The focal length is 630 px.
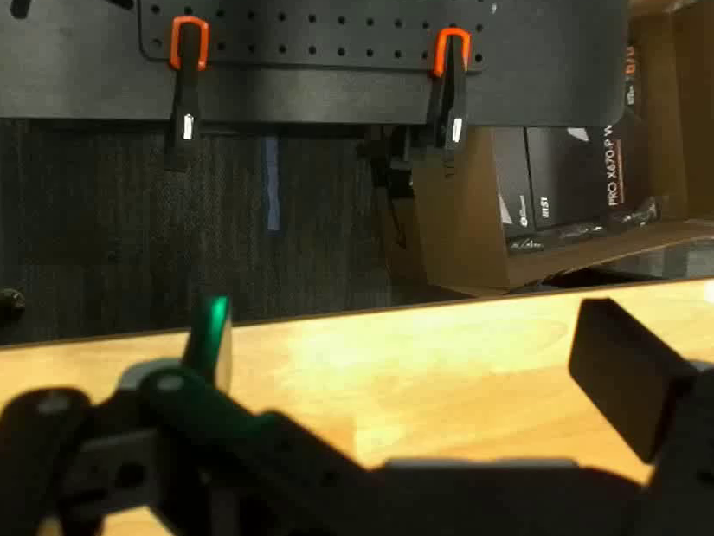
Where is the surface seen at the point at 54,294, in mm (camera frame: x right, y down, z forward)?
(-653, 58, 1310)

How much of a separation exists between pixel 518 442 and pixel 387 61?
15.47 inches

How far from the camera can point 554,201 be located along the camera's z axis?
3.842 ft

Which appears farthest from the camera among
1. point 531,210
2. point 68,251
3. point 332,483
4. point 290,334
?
point 68,251

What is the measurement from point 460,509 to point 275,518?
0.081 ft

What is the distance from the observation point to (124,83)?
21.57 inches

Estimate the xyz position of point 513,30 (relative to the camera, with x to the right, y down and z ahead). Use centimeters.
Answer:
(15.9, -24.4, 67.6)

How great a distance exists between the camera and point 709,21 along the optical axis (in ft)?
3.73

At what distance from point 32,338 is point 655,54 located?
134.1 cm

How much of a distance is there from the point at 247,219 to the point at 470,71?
85.1cm

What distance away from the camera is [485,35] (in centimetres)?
66.5

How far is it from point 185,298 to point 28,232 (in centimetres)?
35.9

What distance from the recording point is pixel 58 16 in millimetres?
527

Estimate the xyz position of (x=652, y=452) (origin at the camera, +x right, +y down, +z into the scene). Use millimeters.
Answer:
(60, 38, 136)

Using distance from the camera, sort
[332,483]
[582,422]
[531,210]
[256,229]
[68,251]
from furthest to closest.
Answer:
[256,229], [68,251], [531,210], [582,422], [332,483]

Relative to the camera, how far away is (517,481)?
0.312ft

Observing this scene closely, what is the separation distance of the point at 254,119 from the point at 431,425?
336 millimetres

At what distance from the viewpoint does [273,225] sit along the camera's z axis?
4.753ft

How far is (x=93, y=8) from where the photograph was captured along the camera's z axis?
53.5 centimetres

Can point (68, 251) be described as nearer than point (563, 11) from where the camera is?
No

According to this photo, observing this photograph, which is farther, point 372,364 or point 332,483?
point 372,364

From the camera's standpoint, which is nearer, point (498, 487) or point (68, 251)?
point (498, 487)

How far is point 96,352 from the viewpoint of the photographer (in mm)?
520
